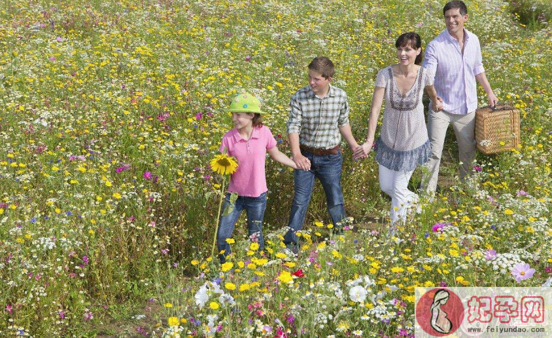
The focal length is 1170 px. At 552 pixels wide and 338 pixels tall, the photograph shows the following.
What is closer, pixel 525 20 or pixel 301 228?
pixel 301 228

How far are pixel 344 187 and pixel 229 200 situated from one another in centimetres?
390

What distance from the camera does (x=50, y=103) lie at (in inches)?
527

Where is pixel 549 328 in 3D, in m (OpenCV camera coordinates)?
(1.53, 0.89, 6.53)

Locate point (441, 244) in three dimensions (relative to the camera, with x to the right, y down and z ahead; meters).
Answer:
(1.15, 0.52, 8.05)

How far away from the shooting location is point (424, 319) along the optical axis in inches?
265

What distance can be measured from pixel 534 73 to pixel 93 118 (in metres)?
6.74

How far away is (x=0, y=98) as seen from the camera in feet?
43.8

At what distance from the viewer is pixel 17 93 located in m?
13.2

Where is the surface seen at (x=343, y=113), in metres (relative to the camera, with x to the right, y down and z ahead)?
(0.56, -0.46, 9.80)

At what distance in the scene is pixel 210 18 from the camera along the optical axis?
2056cm

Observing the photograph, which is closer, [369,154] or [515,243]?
[515,243]

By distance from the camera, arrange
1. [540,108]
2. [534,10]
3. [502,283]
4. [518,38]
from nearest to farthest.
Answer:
[502,283] → [540,108] → [518,38] → [534,10]

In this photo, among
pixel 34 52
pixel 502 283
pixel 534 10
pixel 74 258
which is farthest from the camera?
pixel 534 10

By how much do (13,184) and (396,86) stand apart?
3.41 meters

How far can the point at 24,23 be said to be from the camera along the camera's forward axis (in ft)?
62.2

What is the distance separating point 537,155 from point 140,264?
16.0 feet

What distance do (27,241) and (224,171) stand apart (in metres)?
1.61

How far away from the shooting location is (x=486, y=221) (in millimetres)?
8797

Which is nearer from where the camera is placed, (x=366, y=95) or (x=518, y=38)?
(x=366, y=95)

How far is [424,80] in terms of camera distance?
392 inches

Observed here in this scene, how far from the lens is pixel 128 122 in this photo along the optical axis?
492 inches

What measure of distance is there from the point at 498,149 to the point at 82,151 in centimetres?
413
